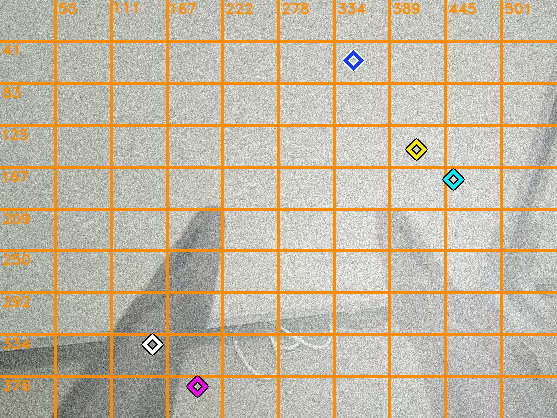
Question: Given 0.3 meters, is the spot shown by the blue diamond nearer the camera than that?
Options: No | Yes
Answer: No

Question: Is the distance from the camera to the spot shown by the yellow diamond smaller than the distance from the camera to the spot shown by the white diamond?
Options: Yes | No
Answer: No

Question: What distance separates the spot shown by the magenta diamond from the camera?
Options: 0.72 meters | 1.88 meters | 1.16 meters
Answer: 0.72 meters

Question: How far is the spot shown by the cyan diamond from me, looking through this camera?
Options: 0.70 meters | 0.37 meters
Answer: 0.70 meters

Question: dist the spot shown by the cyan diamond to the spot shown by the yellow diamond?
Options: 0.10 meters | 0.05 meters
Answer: 0.10 meters

